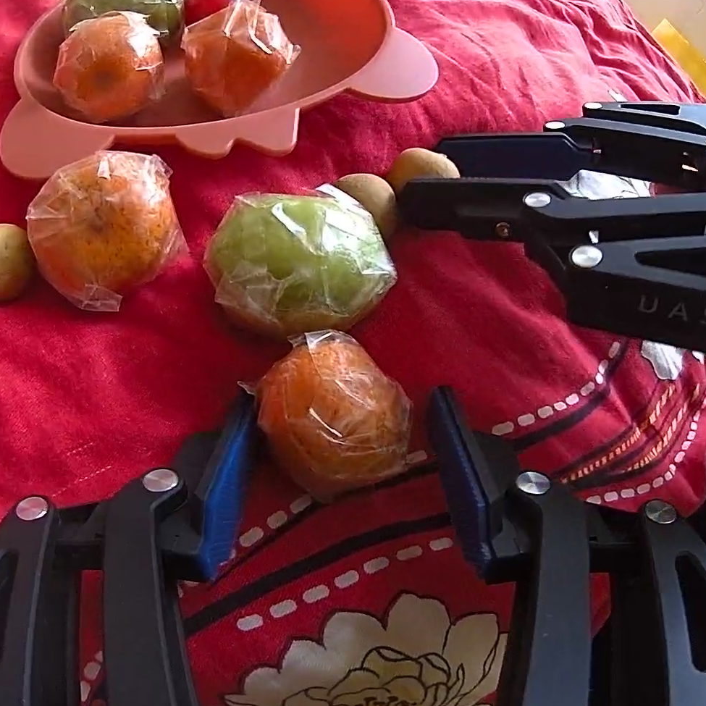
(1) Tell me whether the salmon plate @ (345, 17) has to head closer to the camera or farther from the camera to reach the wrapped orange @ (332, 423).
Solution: closer
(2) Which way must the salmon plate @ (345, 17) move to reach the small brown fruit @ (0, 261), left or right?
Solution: left
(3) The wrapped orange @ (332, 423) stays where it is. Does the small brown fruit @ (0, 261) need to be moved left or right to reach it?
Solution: right
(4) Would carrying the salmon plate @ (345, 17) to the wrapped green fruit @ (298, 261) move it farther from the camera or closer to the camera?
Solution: closer
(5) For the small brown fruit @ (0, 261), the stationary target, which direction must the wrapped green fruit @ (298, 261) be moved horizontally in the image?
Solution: left
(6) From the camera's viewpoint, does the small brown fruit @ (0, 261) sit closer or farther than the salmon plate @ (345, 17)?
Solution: closer
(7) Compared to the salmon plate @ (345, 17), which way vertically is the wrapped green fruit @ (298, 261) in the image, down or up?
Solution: down
